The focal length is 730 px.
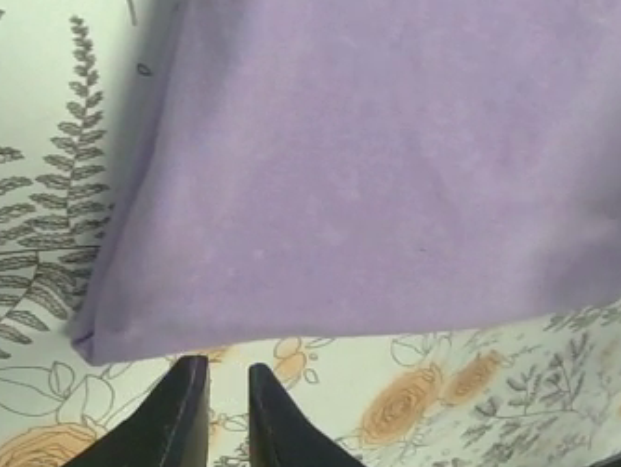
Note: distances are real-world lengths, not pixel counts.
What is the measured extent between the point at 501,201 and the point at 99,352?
125 millimetres

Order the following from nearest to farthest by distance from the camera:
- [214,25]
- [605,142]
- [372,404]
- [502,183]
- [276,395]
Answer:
1. [276,395]
2. [214,25]
3. [502,183]
4. [605,142]
5. [372,404]

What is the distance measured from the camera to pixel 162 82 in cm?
14.3

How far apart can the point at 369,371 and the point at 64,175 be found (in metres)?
0.146

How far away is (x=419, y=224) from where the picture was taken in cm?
20.8

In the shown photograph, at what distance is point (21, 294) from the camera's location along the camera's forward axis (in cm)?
14.8

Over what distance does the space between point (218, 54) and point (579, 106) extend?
0.124 metres

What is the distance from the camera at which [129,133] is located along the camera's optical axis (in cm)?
14.4

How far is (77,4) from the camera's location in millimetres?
124

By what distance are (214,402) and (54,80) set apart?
0.374 ft

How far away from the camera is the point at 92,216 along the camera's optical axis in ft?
0.489

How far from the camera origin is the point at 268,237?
0.178m

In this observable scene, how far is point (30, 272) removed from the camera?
14.7cm

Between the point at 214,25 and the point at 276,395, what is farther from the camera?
the point at 214,25

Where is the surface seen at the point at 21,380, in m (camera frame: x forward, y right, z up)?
(0.160, -0.067, -0.034)

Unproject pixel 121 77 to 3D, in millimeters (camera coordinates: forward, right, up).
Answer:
(137, -36, 30)

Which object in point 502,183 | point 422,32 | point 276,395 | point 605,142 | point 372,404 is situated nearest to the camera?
point 276,395

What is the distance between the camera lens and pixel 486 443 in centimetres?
36.4

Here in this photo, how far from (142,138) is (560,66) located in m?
0.119

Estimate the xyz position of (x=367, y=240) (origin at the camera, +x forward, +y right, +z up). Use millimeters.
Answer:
(199, 15, -2)

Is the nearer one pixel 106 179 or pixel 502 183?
pixel 106 179

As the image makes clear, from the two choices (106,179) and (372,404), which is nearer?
(106,179)

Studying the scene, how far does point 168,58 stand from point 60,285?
0.054 meters
